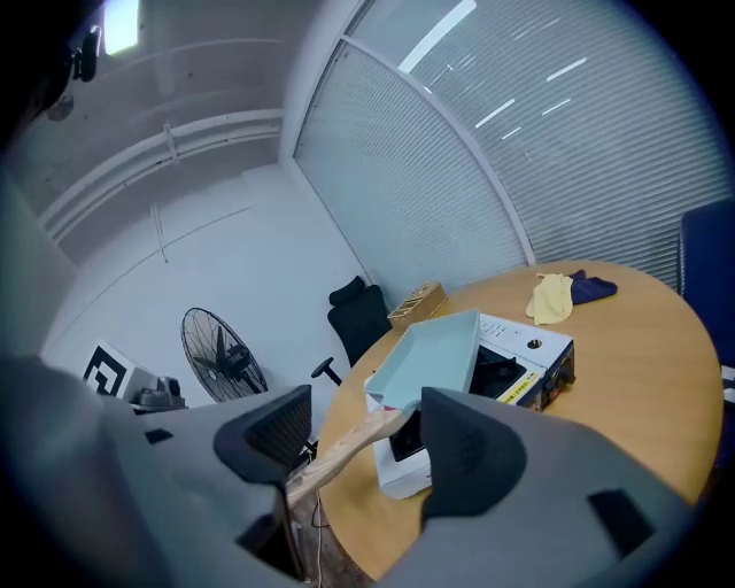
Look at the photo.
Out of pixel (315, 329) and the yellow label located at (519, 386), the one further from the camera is pixel (315, 329).
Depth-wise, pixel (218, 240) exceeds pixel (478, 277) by 27.9 cm.
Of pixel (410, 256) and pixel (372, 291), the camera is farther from pixel (372, 291).
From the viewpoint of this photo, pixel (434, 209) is 75.1 cm away.
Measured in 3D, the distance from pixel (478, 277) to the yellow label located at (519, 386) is 72.8 cm.
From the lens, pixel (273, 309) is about 119.1 cm away.
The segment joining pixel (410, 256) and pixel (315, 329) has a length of 88.9 cm.
